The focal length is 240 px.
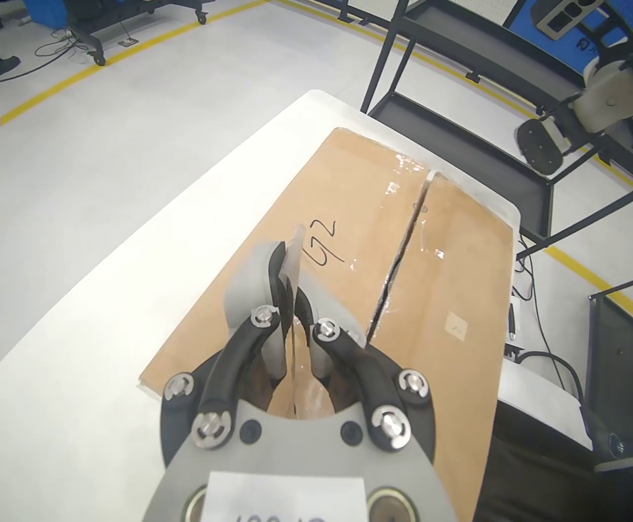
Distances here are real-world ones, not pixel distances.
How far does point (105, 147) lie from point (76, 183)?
261mm

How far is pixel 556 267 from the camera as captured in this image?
4.154 feet

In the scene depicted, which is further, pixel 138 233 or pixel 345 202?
pixel 138 233

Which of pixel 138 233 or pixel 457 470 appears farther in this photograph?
pixel 138 233

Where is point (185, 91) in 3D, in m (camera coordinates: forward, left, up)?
(1.462, 0.755, 1.120)

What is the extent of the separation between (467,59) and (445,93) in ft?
6.09

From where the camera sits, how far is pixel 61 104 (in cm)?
129.7

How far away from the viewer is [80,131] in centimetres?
122.6

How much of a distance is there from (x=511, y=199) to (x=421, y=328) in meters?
1.00

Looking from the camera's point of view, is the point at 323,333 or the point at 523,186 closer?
the point at 323,333

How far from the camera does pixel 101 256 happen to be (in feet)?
3.16

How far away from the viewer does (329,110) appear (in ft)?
1.83

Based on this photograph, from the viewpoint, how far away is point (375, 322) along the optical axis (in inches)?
6.99

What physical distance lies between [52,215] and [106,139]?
1.683 ft

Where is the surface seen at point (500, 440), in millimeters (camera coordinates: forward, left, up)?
(601, -547, -483)

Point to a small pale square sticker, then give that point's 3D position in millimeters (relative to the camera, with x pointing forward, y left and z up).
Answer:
(455, 326), at (188, -124, -50)

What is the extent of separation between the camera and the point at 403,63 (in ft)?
2.95

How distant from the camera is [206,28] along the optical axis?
1855 mm
